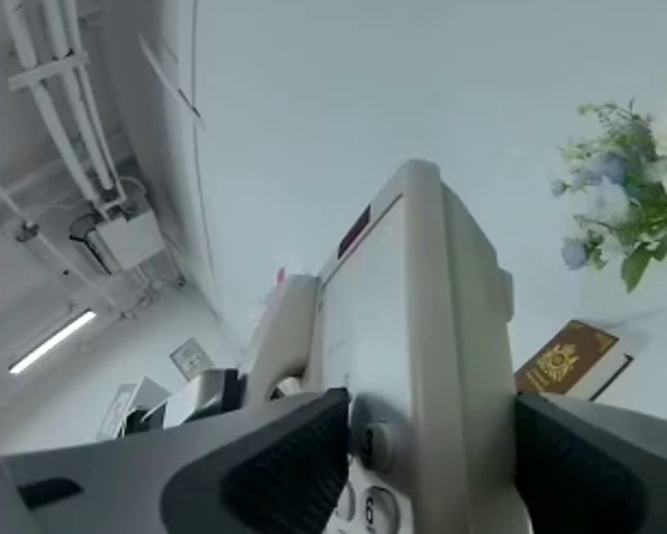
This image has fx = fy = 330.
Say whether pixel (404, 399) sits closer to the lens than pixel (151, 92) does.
yes
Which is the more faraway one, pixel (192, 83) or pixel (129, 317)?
pixel (129, 317)
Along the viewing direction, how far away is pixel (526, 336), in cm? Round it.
61 centimeters
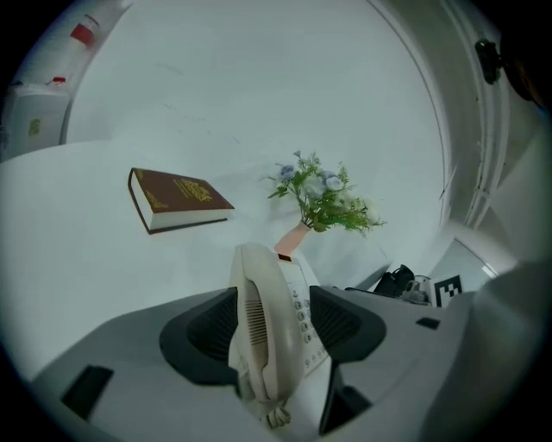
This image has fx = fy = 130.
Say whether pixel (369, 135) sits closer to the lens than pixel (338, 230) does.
yes
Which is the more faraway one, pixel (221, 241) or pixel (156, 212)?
pixel (221, 241)
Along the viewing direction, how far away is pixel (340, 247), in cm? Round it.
69 centimeters
